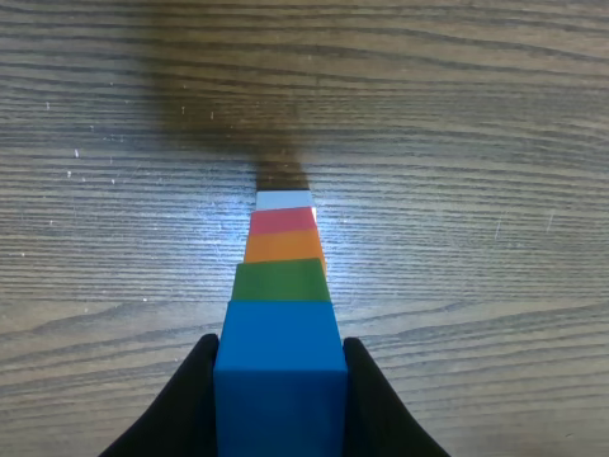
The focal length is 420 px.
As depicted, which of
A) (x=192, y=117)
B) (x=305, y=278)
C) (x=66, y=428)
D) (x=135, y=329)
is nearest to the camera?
(x=305, y=278)

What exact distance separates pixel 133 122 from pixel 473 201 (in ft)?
0.54

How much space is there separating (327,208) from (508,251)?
9.8cm

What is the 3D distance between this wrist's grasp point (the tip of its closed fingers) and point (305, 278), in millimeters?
24

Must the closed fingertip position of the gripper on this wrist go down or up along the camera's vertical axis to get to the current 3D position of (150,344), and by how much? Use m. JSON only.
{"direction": "down", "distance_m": 0.033}

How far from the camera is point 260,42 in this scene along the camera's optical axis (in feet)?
0.58

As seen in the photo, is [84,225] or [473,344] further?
[473,344]

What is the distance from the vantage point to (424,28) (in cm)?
18.0

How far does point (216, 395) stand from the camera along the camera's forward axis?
0.252 ft

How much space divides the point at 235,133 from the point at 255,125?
1.0 cm

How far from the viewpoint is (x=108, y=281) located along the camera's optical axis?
0.21m

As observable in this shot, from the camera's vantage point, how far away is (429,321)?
234 millimetres

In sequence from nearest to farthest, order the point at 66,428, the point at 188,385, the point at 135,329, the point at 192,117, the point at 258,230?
the point at 188,385
the point at 258,230
the point at 192,117
the point at 135,329
the point at 66,428

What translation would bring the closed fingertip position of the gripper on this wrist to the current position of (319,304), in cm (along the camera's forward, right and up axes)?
(0.1, 1.0, 1.4)

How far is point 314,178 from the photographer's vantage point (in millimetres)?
199

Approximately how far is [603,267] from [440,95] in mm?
132

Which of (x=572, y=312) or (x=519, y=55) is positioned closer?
(x=519, y=55)

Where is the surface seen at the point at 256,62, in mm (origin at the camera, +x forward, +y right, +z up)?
(178, -21, 71)

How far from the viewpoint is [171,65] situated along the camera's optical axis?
17.6 cm

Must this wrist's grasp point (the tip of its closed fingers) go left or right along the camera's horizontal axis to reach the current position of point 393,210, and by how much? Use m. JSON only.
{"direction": "right", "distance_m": 0.050}

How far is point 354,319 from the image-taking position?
0.23 meters

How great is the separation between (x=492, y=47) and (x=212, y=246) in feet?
0.51

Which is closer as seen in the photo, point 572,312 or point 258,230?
point 258,230

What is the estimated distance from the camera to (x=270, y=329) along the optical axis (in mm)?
90

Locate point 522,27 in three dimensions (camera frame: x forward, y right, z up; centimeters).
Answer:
(18.3, 9.2, 8.6)

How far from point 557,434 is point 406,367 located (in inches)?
4.66

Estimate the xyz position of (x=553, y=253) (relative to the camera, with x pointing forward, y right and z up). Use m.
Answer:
(0.225, 0.129, -0.013)
